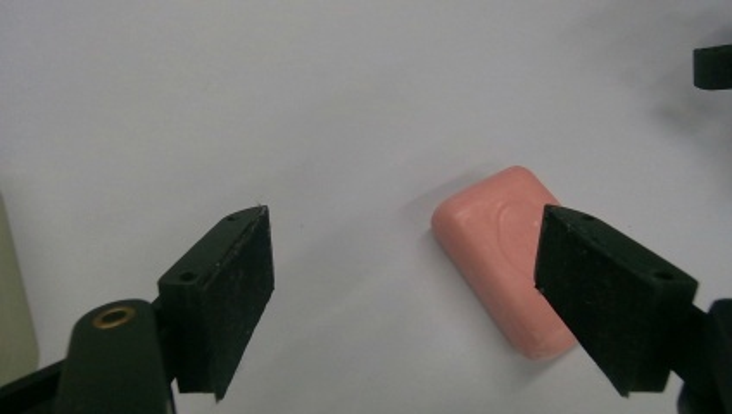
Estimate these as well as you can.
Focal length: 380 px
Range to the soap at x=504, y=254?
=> 6.3 inches
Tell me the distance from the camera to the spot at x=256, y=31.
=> 9.9 inches
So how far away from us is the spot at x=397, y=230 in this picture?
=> 7.5 inches
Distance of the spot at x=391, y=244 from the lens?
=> 7.4 inches
